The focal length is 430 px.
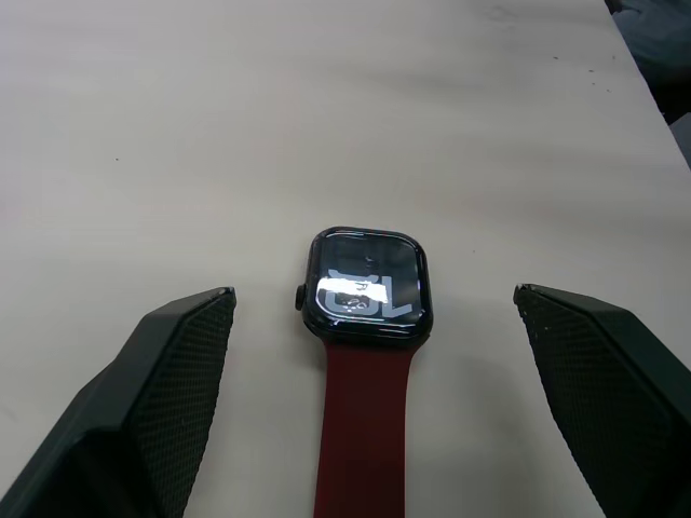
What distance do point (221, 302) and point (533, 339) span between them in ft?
0.23

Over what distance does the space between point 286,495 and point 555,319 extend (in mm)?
70

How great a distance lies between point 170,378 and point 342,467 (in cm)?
5.0

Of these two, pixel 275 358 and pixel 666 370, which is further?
pixel 275 358

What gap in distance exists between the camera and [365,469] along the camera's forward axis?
3.78 inches

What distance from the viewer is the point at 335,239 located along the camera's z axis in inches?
4.86

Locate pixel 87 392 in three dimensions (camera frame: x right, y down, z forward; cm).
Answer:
(-3.7, 1.9, 6.0)

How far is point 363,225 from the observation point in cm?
14.5

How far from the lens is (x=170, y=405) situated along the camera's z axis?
0.07 m

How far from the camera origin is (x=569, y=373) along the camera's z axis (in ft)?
0.26

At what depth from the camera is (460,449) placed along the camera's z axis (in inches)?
4.10

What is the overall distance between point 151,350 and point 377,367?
5.9 cm

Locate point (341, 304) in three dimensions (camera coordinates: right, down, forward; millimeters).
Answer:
(-1, 12, 110)

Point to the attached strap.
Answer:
(361,422)

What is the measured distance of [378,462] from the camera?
9.7 cm

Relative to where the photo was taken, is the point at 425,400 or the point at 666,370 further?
the point at 425,400

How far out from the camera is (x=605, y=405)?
69mm
